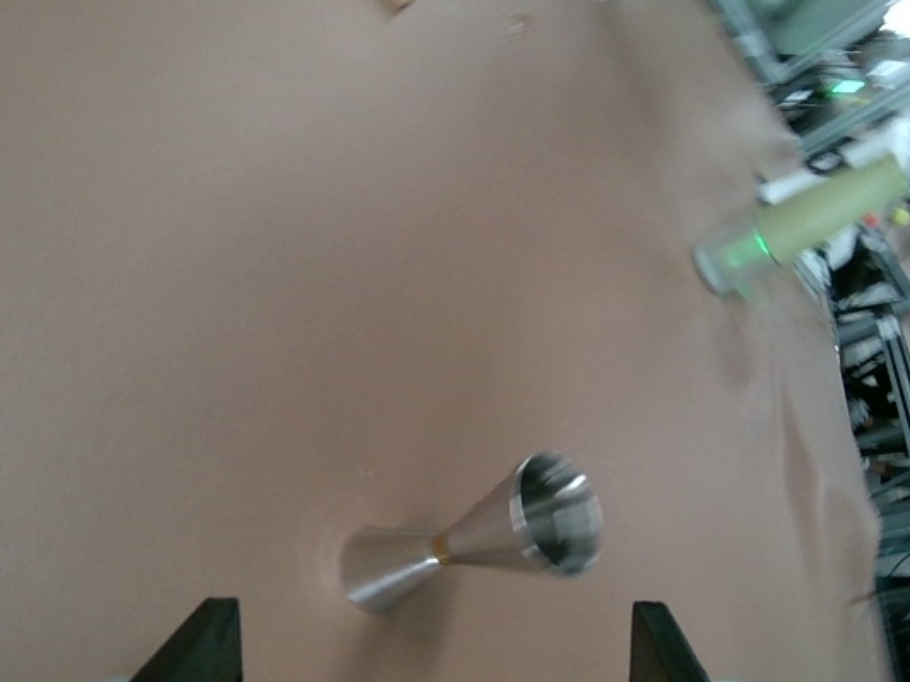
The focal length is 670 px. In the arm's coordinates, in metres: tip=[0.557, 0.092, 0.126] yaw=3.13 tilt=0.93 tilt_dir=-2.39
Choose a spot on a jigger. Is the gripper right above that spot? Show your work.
Jigger: at (537, 523)
Going straight down, the gripper lands at: (208, 651)
Offset right in the image: about 0.083 m
Offset up in the image: about 0.044 m
Image right, in the arm's axes = (cos(yaw), sin(yaw)) = (cos(3.13), sin(3.13)) = (-1.000, 0.012)
Image up, in the arm's axes = (-sin(yaw), cos(yaw)) = (-0.012, -1.000)
Move = offset right * image right + offset up * image up = 0.083 * (-1.000, 0.012) + 0.044 * (-0.012, -1.000) = (-0.084, -0.043) m
New position = tip + move = (0.557, 0.092) + (-0.084, -0.043) = (0.473, 0.049) m
Distance to move = sqrt((-0.084)^2 + (-0.043)^2) = 0.094 m
Lined up (within 0.02 m)? 0.094 >= 0.02, so no
